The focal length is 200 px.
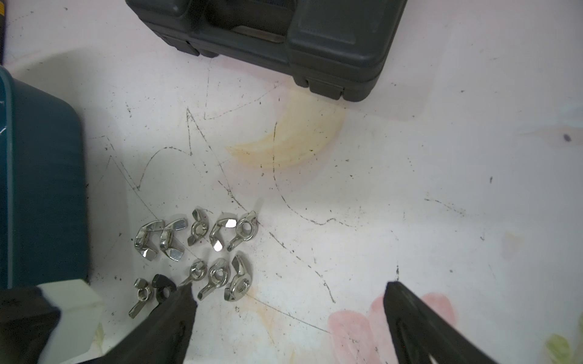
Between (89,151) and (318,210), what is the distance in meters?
0.280

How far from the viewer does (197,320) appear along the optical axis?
20.0 cm

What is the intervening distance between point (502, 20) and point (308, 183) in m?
0.214

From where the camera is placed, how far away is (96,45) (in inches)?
10.27

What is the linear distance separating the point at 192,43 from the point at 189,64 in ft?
0.132

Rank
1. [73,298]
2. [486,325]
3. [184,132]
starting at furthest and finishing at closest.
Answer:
[184,132] > [486,325] > [73,298]

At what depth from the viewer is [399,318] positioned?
0.084 m

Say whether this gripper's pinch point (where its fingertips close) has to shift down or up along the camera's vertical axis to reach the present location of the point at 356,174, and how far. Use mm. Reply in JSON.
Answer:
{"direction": "up", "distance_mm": 54}

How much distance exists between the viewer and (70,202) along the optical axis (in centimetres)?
21.6

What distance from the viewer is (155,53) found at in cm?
24.2

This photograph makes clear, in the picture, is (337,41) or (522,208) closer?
(337,41)

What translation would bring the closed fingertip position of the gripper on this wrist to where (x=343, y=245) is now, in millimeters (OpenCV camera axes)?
(49, 5, 87)

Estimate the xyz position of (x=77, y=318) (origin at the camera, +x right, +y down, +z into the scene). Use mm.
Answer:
(-107, 67, 104)

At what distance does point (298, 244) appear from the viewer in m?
0.190

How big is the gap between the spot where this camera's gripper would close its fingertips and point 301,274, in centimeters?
9.7

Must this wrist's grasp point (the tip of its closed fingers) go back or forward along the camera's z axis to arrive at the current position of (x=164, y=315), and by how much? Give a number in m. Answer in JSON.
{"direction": "back", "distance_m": 0.020}

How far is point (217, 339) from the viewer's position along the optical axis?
0.194m

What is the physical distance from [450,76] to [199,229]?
0.268 meters

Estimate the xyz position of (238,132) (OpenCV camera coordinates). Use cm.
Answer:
(-5.1, -4.4, 21.2)

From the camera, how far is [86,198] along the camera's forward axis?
23.9 centimetres

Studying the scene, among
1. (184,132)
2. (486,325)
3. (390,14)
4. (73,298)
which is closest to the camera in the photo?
(73,298)

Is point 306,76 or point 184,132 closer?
point 306,76

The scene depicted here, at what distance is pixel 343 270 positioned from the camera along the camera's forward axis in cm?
18.0

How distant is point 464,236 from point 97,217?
14.51 inches

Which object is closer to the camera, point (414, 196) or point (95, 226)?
point (414, 196)

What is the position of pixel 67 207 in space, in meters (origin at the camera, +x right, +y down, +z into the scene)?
(-0.229, 0.028, 0.212)

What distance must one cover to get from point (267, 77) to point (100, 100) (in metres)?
0.213
